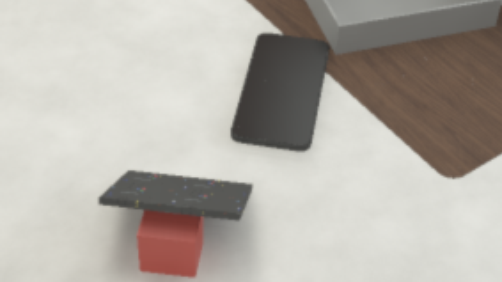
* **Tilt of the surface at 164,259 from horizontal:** 90 degrees
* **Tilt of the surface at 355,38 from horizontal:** 90 degrees
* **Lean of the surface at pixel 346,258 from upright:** 90 degrees
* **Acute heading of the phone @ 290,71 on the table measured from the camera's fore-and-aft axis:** 9 degrees
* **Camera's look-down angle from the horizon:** 46 degrees
